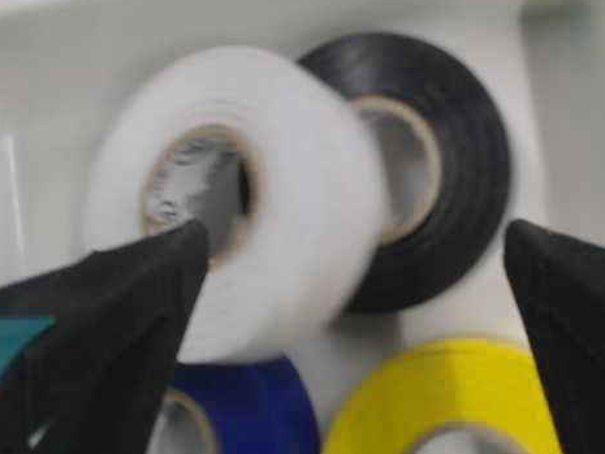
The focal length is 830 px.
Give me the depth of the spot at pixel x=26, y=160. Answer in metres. 0.254
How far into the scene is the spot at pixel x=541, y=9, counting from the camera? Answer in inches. 8.1
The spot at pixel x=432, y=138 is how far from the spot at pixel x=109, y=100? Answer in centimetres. 10.0
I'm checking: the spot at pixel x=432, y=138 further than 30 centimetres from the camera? No
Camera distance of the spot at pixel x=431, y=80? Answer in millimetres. 199
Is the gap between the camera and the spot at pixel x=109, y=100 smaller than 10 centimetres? No
